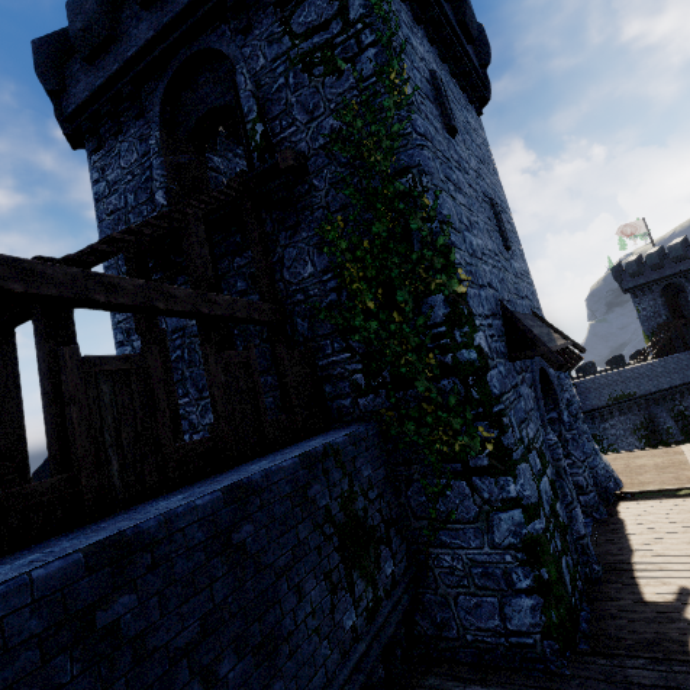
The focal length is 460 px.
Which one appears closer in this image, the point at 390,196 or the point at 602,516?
the point at 390,196

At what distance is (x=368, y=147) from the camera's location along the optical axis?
8625 millimetres

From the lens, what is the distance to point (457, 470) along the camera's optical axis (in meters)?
8.12

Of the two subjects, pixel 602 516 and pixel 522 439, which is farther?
pixel 602 516

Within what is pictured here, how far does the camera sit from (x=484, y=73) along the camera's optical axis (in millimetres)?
17100

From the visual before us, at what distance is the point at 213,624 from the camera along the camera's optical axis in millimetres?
4275

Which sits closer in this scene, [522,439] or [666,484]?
[522,439]

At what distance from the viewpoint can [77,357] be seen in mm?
4593

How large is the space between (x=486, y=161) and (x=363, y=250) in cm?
863

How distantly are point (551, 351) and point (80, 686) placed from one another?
8492 millimetres

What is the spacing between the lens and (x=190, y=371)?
445 inches

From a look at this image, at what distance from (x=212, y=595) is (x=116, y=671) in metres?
1.02

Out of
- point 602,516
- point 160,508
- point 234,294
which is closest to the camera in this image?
point 160,508

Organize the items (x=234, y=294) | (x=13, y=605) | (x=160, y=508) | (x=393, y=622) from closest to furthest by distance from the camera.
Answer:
(x=13, y=605)
(x=160, y=508)
(x=393, y=622)
(x=234, y=294)

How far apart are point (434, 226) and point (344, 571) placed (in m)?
5.64

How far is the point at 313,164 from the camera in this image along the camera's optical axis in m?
9.31

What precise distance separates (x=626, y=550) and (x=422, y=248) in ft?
27.2

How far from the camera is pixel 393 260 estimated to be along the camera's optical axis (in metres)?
8.40

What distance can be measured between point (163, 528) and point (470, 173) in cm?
1086

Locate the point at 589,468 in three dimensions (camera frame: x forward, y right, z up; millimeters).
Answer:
(14197, 7065, -3530)

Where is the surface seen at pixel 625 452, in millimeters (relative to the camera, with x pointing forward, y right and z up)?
(18273, 10440, -3941)

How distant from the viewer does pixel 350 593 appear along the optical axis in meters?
6.41

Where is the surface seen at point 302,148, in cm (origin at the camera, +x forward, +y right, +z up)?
(944, -91, 416)
